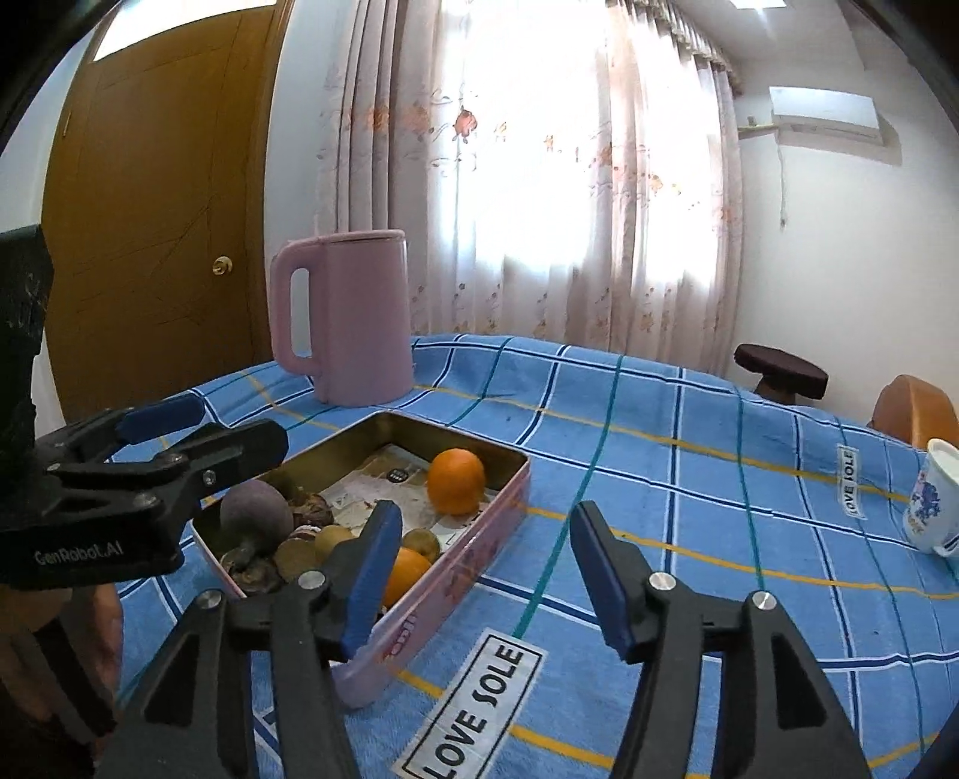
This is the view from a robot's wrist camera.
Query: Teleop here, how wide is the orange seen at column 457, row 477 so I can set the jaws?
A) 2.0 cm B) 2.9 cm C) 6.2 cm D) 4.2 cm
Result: D
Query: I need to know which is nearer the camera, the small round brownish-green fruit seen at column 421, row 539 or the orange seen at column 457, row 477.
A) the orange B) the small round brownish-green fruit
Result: B
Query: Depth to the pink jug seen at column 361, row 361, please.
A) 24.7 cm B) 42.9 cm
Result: B
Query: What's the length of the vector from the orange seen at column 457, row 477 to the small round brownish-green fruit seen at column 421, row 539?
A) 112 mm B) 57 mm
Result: B
